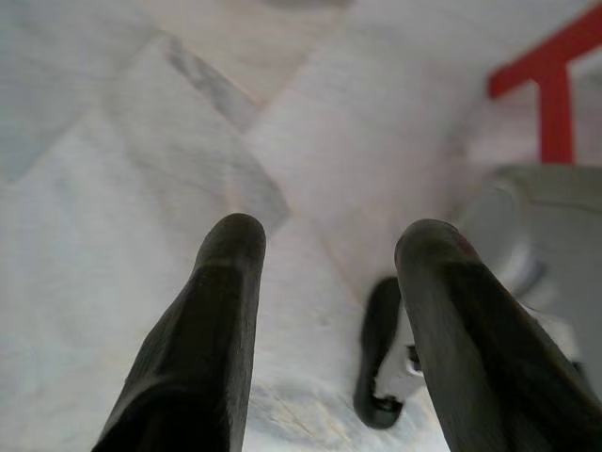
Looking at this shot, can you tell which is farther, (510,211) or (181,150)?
(181,150)

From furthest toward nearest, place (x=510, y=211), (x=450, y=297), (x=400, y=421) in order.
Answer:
(x=400, y=421) → (x=510, y=211) → (x=450, y=297)

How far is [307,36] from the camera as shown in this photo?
58.0 cm

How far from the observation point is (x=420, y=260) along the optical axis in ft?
0.289

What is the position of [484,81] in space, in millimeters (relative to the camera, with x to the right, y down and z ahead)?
(274, -219, 576)

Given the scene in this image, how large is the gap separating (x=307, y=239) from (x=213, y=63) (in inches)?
11.88

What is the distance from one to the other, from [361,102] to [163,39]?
0.319m

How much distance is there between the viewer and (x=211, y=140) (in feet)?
1.856

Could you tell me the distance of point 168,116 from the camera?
22.41 inches

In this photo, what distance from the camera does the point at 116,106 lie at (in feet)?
1.889

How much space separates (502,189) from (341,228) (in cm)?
31.8

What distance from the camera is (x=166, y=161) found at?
1.847 feet

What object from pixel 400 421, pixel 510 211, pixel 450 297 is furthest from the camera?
pixel 400 421

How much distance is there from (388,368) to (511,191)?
0.930ft

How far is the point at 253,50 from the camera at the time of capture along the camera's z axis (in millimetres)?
578

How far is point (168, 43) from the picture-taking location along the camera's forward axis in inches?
22.90

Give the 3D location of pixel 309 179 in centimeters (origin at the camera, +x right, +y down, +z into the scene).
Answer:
(0.8, -6.8, 56.1)

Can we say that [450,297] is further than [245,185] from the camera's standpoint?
No

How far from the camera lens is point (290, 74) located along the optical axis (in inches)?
22.64

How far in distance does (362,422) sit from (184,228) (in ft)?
1.222

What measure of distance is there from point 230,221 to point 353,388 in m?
0.502

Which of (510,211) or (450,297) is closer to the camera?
(450,297)

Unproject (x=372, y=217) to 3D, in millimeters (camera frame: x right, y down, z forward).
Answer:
(100, -11, 558)
